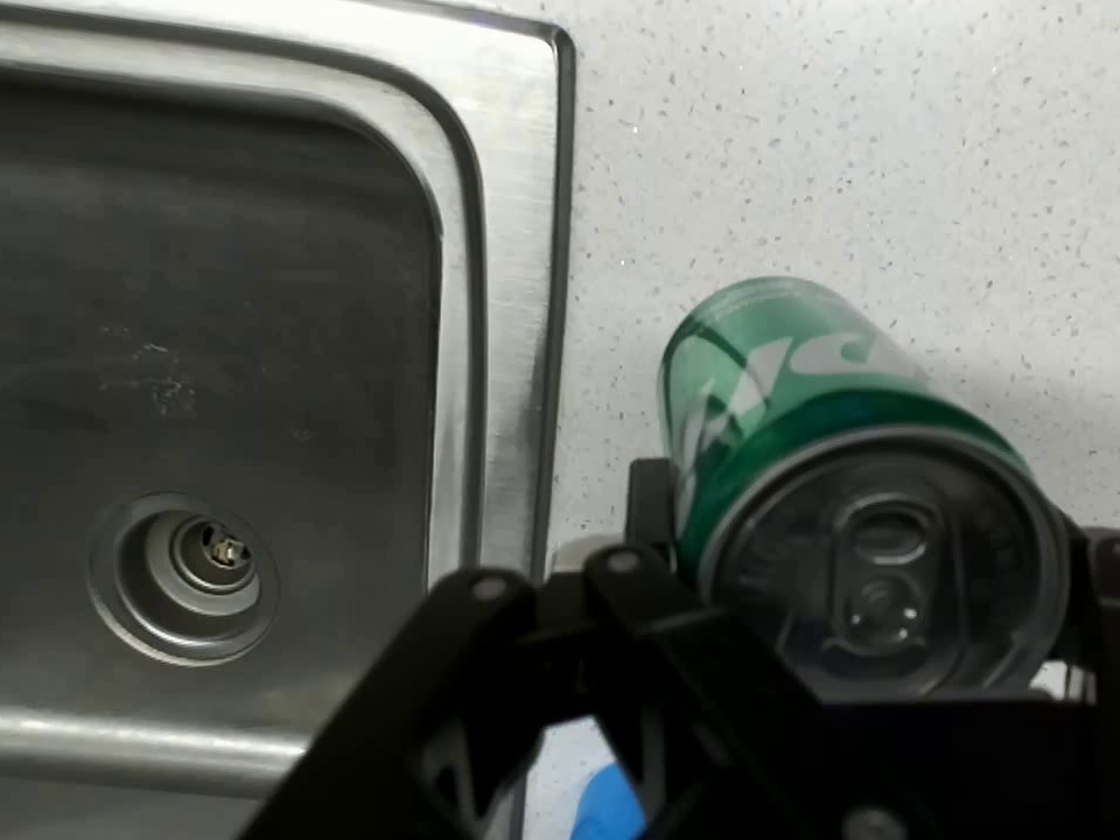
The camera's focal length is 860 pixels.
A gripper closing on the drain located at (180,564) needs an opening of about 11.0 cm.
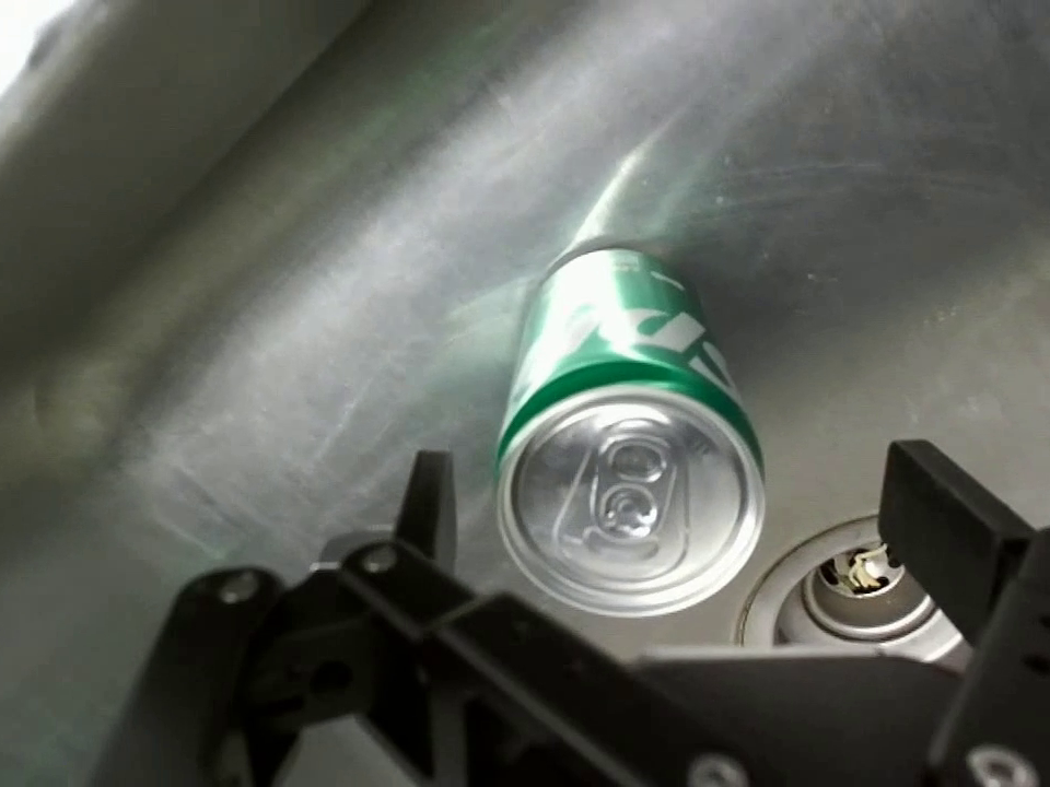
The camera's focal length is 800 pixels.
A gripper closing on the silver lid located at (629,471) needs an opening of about 5.2 cm.
